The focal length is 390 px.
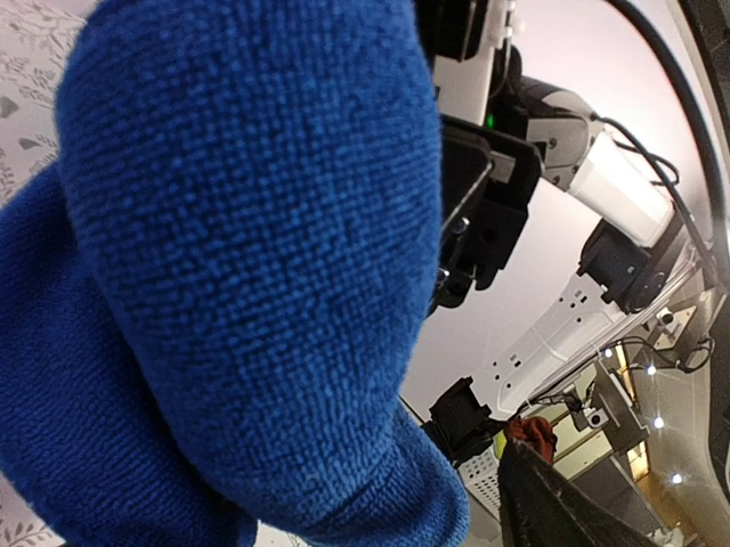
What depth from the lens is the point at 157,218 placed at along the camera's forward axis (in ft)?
0.11

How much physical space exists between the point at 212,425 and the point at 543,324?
426 mm

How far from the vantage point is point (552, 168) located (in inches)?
7.99

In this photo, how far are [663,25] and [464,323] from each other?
2.300 feet

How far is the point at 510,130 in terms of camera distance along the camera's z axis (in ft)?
0.65

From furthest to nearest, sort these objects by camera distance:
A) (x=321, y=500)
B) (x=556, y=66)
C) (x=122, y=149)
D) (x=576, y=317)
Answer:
(x=556, y=66), (x=576, y=317), (x=321, y=500), (x=122, y=149)

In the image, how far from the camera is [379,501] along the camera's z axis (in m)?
0.06

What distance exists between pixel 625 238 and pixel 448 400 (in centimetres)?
28.4

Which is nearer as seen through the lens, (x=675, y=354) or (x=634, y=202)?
(x=634, y=202)

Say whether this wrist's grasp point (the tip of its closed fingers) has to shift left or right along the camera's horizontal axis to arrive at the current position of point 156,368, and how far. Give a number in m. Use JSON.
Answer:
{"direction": "left", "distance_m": 0.025}

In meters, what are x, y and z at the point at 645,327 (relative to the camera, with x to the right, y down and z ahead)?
(0.655, 0.139, 0.729)

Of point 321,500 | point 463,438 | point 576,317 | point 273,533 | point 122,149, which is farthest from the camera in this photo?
point 463,438

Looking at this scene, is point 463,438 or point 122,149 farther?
point 463,438

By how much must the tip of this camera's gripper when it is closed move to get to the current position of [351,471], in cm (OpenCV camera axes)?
(-0.2, -2.0, -3.8)

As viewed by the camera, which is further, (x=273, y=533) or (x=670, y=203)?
(x=670, y=203)

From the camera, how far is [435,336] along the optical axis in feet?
2.24

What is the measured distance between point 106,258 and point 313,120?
1.03 inches

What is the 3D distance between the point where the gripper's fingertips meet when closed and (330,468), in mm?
48

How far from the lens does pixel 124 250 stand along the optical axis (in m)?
0.04

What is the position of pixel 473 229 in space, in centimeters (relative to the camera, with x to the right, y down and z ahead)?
(4.3, -1.4, 14.3)

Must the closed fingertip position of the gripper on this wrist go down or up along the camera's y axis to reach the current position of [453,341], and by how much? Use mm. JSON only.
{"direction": "down", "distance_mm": 83}

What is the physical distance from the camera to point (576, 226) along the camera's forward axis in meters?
0.63

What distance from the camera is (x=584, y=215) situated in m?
0.63

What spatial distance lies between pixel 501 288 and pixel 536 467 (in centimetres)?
62.4

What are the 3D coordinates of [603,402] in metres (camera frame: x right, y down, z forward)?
(0.575, 0.321, 0.764)

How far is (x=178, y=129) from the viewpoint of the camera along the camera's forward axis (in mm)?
31

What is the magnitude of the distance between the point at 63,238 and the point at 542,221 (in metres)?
0.68
